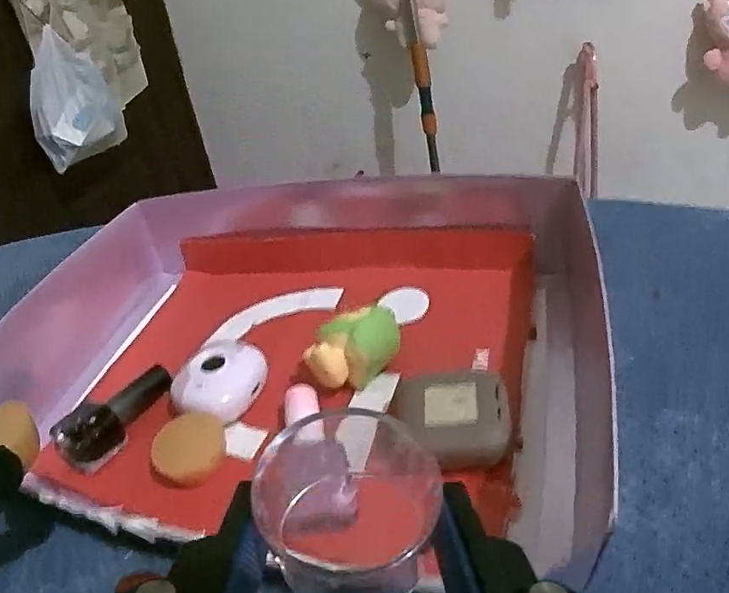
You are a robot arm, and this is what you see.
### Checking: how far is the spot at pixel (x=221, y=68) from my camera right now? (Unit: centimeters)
133.9 centimeters

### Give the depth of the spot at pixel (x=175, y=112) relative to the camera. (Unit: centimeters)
135.9 centimeters

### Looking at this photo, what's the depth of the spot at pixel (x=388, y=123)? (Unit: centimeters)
132.6 centimeters

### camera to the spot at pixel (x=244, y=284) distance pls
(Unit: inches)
14.4 inches

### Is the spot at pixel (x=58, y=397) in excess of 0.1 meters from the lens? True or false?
True

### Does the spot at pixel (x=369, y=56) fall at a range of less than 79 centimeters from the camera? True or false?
False

